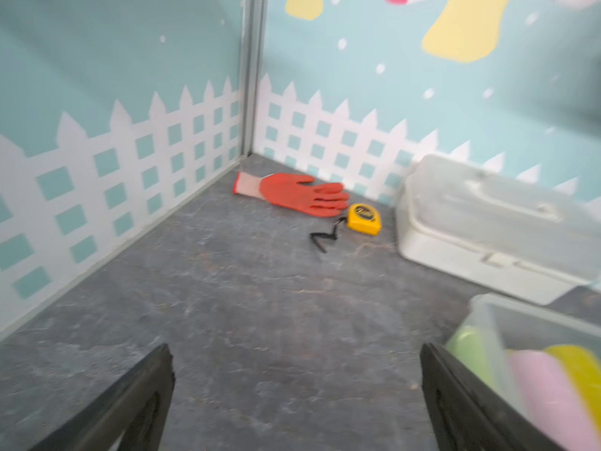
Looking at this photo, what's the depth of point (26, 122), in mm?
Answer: 232 millimeters.
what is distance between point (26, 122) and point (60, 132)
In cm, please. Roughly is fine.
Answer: 3 centimeters.
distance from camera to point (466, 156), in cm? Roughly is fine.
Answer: 49 centimeters.
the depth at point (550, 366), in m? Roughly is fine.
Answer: 0.23 meters.
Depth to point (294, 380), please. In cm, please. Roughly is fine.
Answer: 26 centimeters.
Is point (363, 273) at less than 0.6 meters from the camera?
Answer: Yes.
